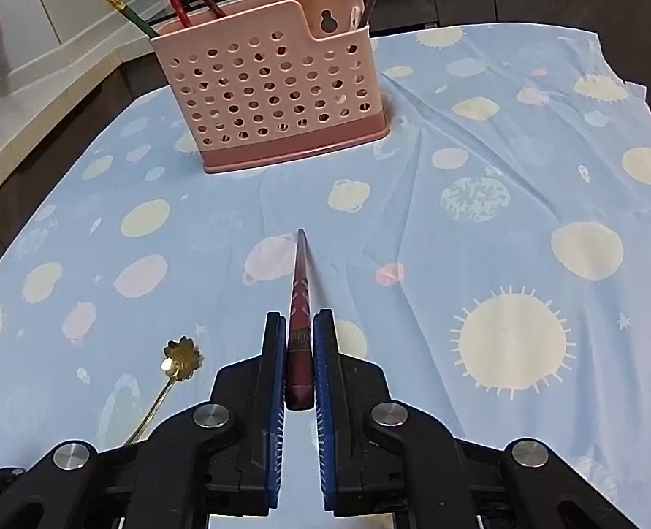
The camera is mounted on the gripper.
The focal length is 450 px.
quick check: pixel 380,155 or pixel 527,167 closer to cam? Reply in plain English.
Pixel 527,167 is closer.
From where this photo was taken, how far away is pixel 279,195? Reply in plain English.
I'd say 371 mm.
What is the depth value of pixel 645,203? Reply in plain English.
264 mm or so.
Need depth of pixel 107,256 from the camera. Reply in plain English.
I'd estimate 371 mm.
